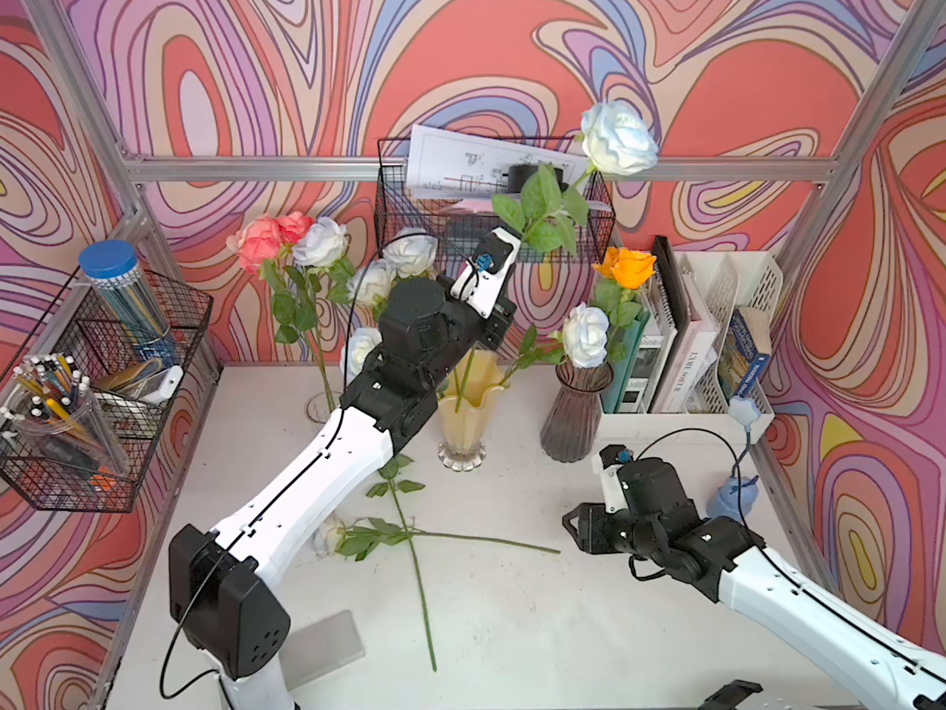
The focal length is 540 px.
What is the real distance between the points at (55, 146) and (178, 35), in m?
0.237
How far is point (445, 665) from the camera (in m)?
0.840
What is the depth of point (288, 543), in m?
0.474
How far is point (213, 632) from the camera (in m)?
0.473
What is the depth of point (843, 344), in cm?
91.5
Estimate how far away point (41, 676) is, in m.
0.747
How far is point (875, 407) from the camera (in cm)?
84.7
